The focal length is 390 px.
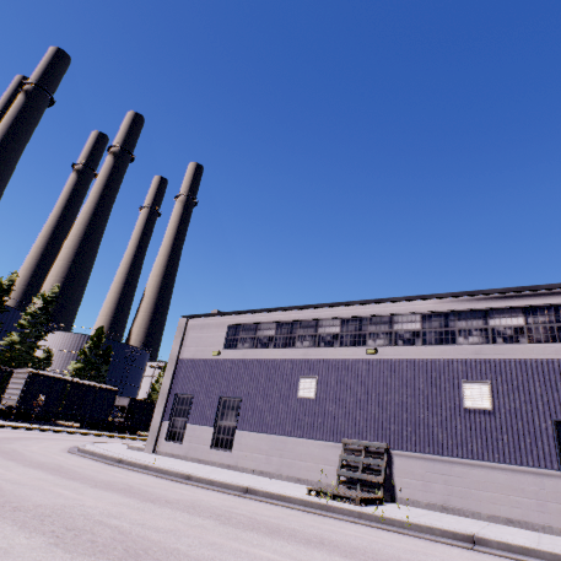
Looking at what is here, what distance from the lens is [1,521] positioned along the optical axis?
22.1 ft

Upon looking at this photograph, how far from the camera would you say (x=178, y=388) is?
23.7 metres

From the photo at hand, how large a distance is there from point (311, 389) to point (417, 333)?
5.55 meters

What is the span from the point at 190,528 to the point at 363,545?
3.56 metres

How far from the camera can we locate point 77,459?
684 inches

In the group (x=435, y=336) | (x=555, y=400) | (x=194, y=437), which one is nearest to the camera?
(x=555, y=400)

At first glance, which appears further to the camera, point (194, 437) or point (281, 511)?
point (194, 437)

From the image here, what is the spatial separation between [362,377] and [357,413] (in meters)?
1.46

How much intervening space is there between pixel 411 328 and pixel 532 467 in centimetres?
622

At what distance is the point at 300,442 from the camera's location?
710 inches

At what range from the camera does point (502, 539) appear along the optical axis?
9818mm

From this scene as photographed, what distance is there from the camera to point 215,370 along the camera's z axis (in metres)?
22.6

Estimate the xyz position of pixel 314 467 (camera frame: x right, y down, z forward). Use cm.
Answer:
(149, 779, 1721)

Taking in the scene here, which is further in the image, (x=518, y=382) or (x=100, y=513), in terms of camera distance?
(x=518, y=382)

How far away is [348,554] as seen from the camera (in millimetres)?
7653

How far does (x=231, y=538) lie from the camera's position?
7.65m

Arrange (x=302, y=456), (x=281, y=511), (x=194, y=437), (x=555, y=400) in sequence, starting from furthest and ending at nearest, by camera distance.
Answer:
(x=194, y=437), (x=302, y=456), (x=555, y=400), (x=281, y=511)

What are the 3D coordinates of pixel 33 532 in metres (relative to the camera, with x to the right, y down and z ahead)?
(-3.67, 3.73, 6.36)

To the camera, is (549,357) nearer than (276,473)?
Yes

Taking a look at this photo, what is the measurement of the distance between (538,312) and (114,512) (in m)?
14.7

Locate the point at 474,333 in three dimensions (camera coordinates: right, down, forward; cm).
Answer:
(774, 208, 1557)

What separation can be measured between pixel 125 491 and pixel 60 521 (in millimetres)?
4258

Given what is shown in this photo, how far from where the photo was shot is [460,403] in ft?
48.7
